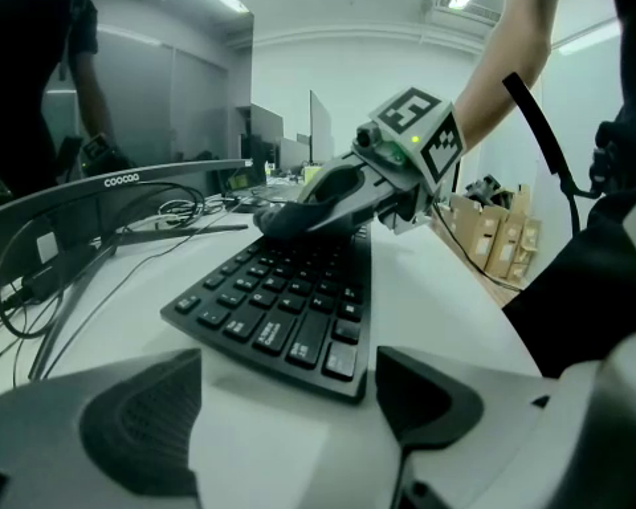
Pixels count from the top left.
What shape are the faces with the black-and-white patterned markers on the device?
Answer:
The marker faces are flat and roughly square, like the sides of a cube.
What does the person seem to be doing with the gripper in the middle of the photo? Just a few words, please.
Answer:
Gripping or moving a keyboard
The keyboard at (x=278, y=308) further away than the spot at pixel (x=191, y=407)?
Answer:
yes
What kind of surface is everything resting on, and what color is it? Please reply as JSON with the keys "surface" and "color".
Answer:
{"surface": "desk or table", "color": "white"}
